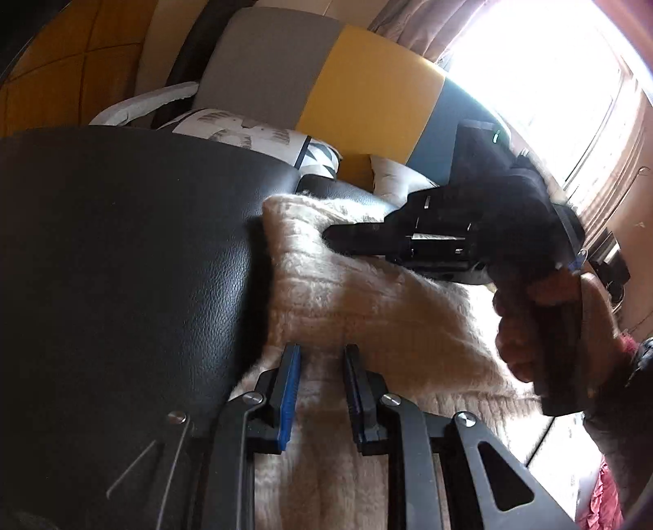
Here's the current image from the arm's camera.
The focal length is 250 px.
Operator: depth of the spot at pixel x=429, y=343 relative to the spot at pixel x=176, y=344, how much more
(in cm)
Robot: Approximately 2cm
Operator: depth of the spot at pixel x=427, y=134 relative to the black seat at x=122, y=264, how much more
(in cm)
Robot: Approximately 54cm
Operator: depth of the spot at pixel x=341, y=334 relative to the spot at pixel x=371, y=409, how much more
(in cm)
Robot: Approximately 6cm
